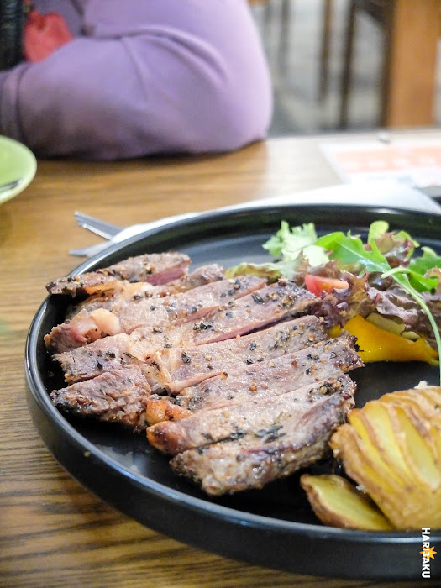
<question>Which sits closer to the camera, the salad greens at <356, 259> or the roasted potato wedge at <343, 503>, in this frame? Tell me briefly.</question>
<answer>It's the roasted potato wedge.</answer>
<question>Looking at this photo, what's the depth of the steak slice at <190, 333>? Tell me briefly.</question>
<answer>It's about 520 millimeters away.</answer>
<question>how big is the steak slice at <190, 333> lengthwise
Tell me briefly.</question>
<answer>Around 133 millimeters long.</answer>
<question>What is the direct line distance between the steak slice at <190, 333> and the yellow roasted pepper at <387, 343>? Tell me briefly.</question>
<answer>Somewhere around 103 millimeters.</answer>
